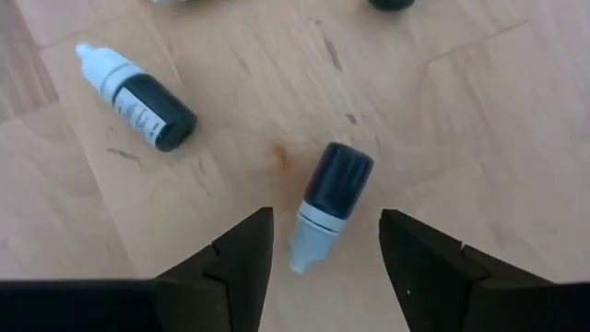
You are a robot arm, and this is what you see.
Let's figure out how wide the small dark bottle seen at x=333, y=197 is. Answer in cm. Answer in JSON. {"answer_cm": 2}
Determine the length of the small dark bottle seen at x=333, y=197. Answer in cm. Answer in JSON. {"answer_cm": 6}
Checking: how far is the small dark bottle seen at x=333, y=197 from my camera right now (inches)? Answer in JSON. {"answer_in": 4}
